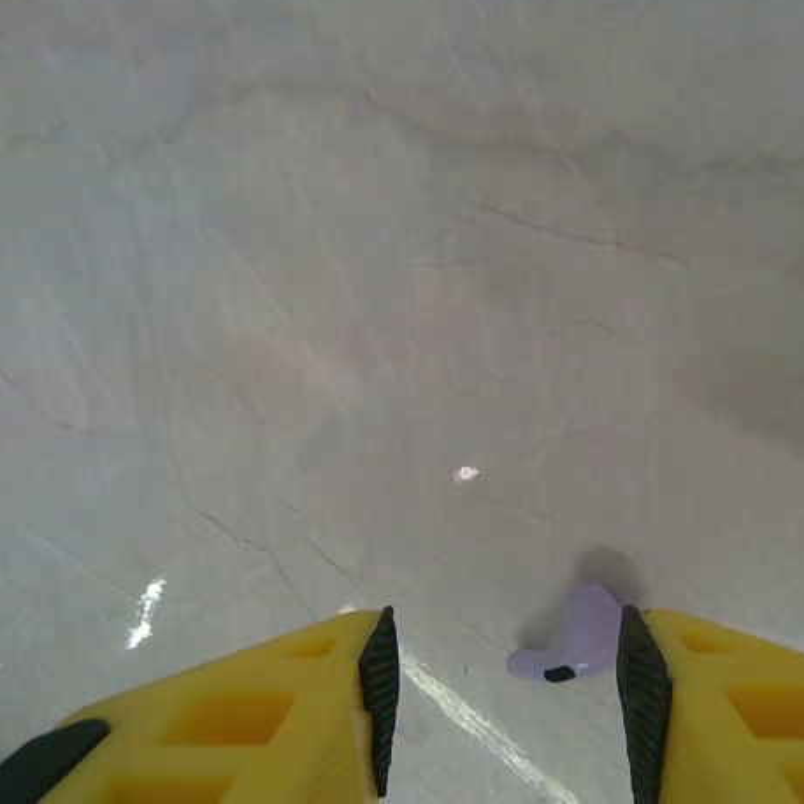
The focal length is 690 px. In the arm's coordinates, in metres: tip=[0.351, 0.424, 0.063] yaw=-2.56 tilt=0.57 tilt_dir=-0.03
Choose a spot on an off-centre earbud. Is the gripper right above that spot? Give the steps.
Off-centre earbud: at (576, 639)
Going straight down, the gripper lands at: (620, 533)
Gap right in the picture ≈ -0.007 m
Gap up in the picture ≈ -0.021 m
Picture right, in the arm's axes = (cos(yaw), sin(yaw)) = (cos(-2.56), sin(-2.56)) = (-0.836, -0.549)
Picture up, in the arm's axes = (-sin(yaw), cos(yaw)) = (0.549, -0.836)
Move = gap right · picture right + gap up · picture up = -0.007 · (-0.836, -0.549) + (-0.021) · (0.549, -0.836) = (-0.006, 0.021) m
Target = tip + move = (0.351, 0.424) + (-0.006, 0.021) = (0.345, 0.445) m
Distance to move = √((-0.006)² + 0.021²) = 0.022 m
Lined up (within 0.02 m)? 0.022 ≥ 0.02, so no
